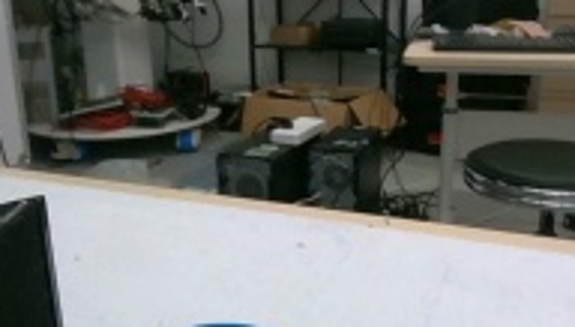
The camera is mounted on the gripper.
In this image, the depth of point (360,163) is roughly 1907mm.
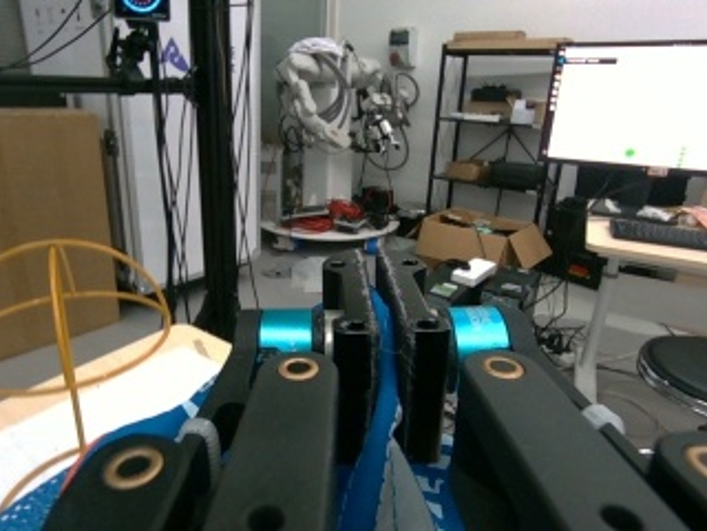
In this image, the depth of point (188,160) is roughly 1685mm.
